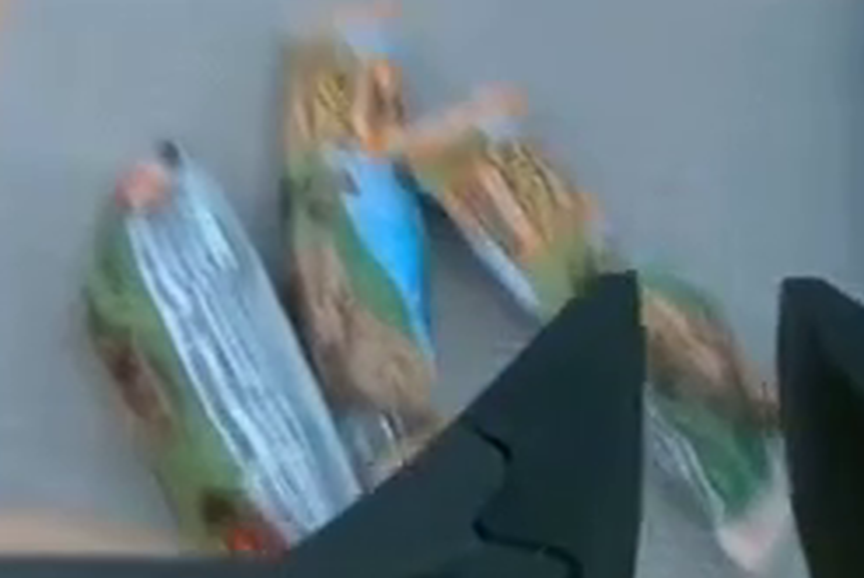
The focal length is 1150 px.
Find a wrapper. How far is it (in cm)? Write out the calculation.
Position in the image: (229, 418)
Edge pixels: (115, 397), (284, 320)
Apparent span = √((284 − 115)² + (397 − 320)²) = 186 px
Physical span ≈ 3.7 cm
Distance = focal length × physical span / apparent span = 1150 × 3.7 / 186 = 22.9 cm
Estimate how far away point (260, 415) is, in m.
0.232
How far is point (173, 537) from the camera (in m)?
0.241
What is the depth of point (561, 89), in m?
0.324
